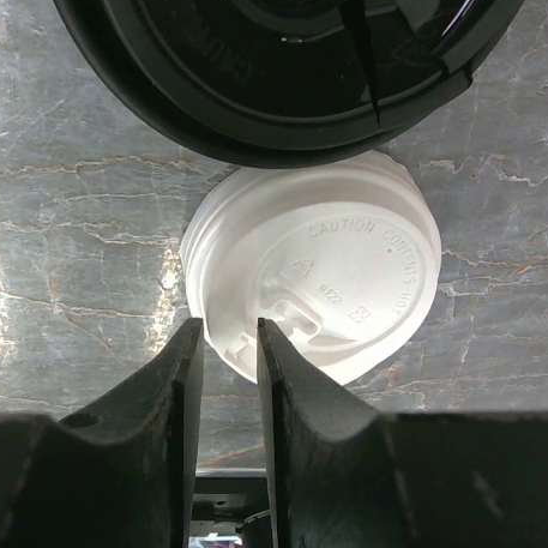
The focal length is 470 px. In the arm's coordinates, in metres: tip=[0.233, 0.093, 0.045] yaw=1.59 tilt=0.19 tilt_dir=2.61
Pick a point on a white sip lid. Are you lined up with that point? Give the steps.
White sip lid: at (327, 251)
Spot straight below the gripper: (228, 309)
Offset right in the picture ≈ 0.031 m
Offset up in the picture ≈ 0.020 m
Picture right, in the arm's axes = (cos(yaw), sin(yaw)) = (cos(1.59), sin(1.59)) = (-0.019, 1.000)
Picture up, in the arm's axes = (-sin(yaw), cos(yaw)) = (-1.000, -0.019)
Move = offset right * picture right + offset up * picture up = 0.031 * (-0.019, 1.000) + 0.020 * (-1.000, -0.019) = (-0.021, 0.031) m
Goal = tip + move = (0.233, 0.093) + (-0.021, 0.031) = (0.212, 0.124) m
Length of the move = sqrt((-0.021)^2 + 0.031^2) = 0.037 m
Lined up (within 0.02 m)? 0.037 >= 0.02, so no
